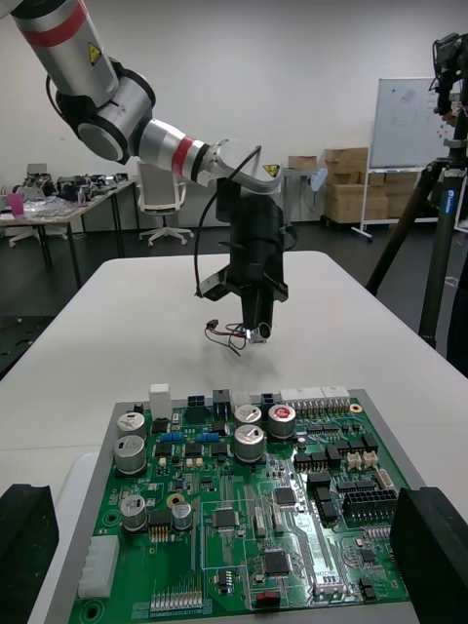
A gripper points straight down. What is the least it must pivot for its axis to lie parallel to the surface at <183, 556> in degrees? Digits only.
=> 89
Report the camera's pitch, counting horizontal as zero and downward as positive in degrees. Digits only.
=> 23
